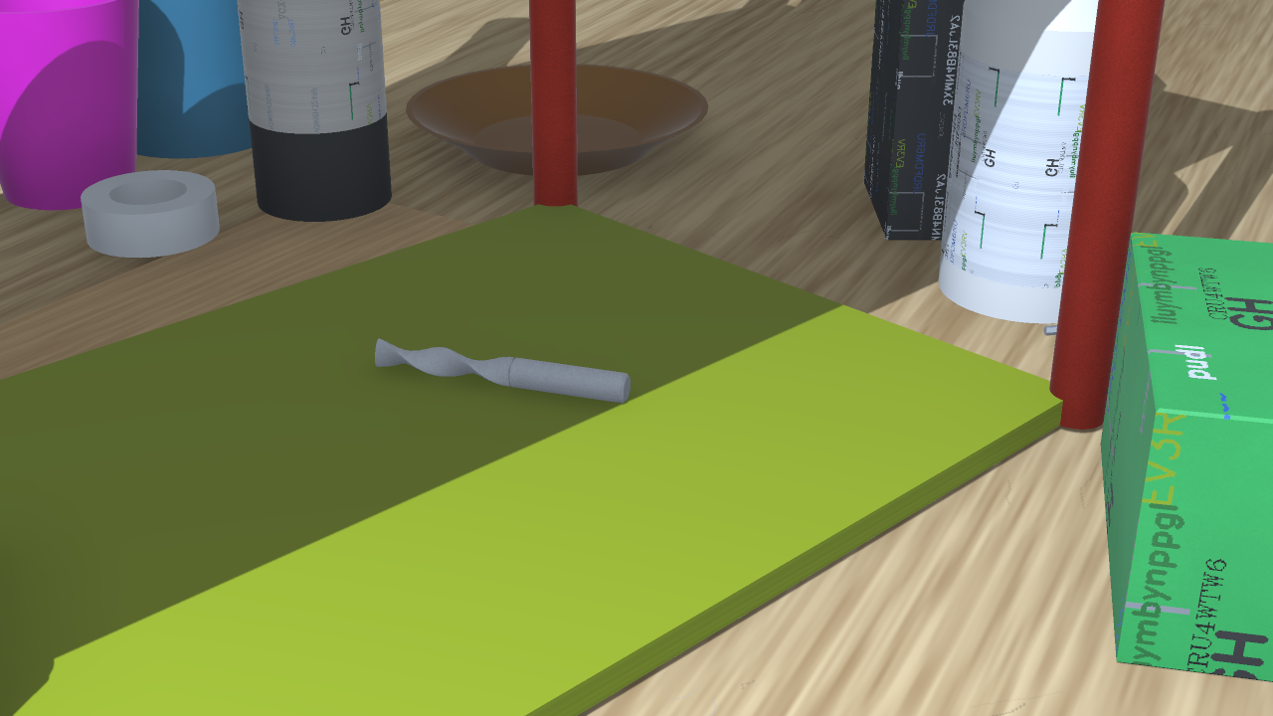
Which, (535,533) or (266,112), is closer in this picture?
(535,533)

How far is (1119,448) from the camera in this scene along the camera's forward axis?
48.6 centimetres

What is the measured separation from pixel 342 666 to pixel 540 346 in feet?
0.635

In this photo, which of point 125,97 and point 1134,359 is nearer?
point 1134,359

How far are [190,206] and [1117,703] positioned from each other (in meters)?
0.432

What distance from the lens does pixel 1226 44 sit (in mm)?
1009

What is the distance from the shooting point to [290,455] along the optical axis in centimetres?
51.5

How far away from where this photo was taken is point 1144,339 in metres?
0.449

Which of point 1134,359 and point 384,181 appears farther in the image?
point 384,181

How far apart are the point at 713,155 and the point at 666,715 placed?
440 mm

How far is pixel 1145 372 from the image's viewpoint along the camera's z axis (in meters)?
0.439

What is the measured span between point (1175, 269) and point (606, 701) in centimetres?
21.1

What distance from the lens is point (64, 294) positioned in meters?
0.657

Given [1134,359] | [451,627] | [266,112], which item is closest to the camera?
[451,627]

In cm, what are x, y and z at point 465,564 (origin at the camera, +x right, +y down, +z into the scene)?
(-4.7, 5.7, 46.0)

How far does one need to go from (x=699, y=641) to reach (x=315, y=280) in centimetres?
26.4

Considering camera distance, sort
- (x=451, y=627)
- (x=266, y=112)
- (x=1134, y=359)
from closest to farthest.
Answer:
(x=451, y=627), (x=1134, y=359), (x=266, y=112)

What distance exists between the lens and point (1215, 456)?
0.409m

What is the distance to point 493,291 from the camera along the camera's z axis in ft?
2.073

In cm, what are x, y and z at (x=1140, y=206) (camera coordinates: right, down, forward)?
(22.9, -6.9, 75.3)

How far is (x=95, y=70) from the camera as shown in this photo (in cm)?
71.8

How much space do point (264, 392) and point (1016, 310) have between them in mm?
284

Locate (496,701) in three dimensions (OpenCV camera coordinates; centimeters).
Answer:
(-3.4, 8.4, 40.5)
